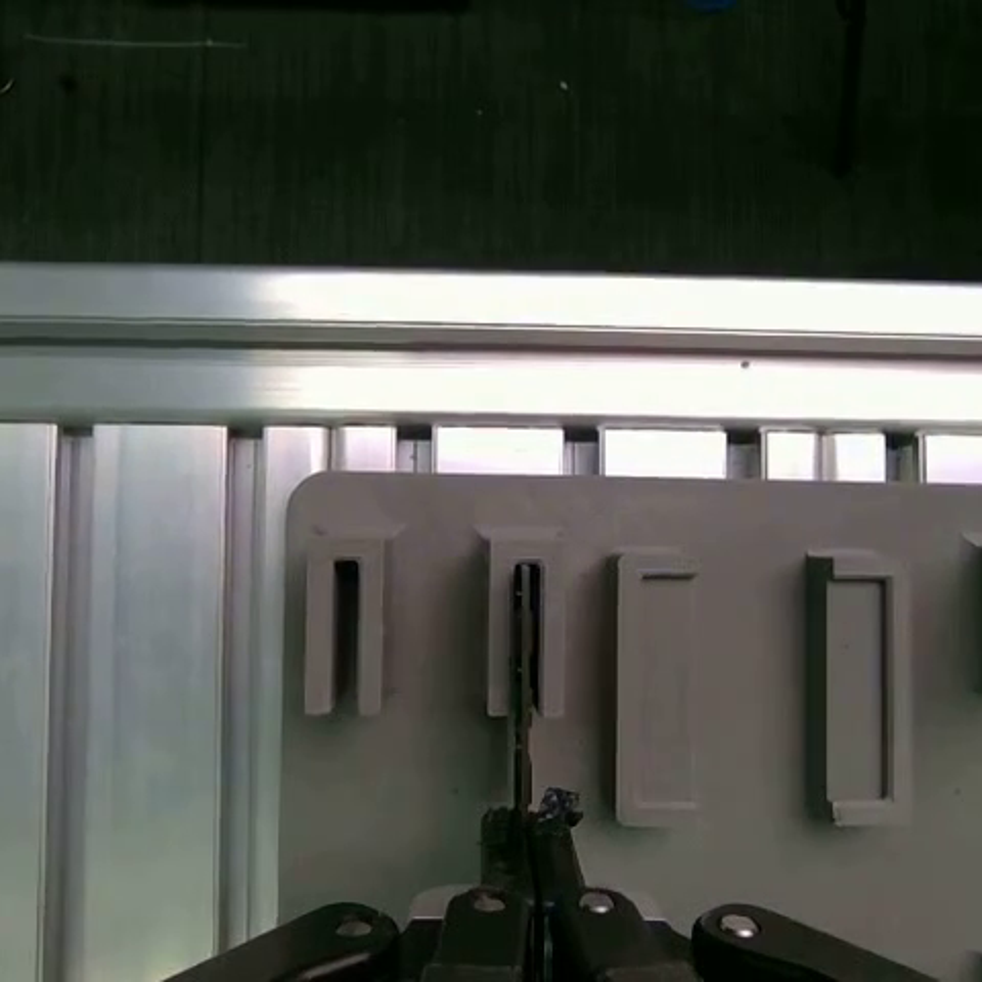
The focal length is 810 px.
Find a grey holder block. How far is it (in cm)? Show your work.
Location: (858, 604)
Edge pixels: (859, 551), (859, 825)
Apparent size = 825 - 551 = 274 px
Actual size ≈ 5.9 cm
Depth = focal length * actual size / apparent size = 810 * 5.9 / 274 = 17.4 cm
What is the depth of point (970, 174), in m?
1.079
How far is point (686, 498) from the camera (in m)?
0.188
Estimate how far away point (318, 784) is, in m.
0.182
